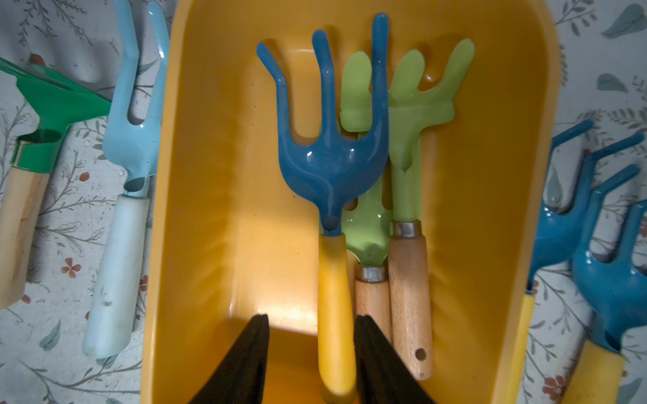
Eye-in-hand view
### Estimate depth: the point at [286, 271]. (in centimeters)
16.7 cm

### How far is the point at [378, 361] located from the point at [449, 278]? (in centimeters)
9.5 cm

### distance from camera to the point at [554, 238]? (in centimeters)
16.0 cm

### Estimate the distance from the camera to the point at [449, 278]. (in centimeters)
13.8 cm

### am i right that the point at [378, 361] is further from camera than the point at [433, 348]
nope

### The point at [395, 248] — depth? (in centimeters)
14.1 cm

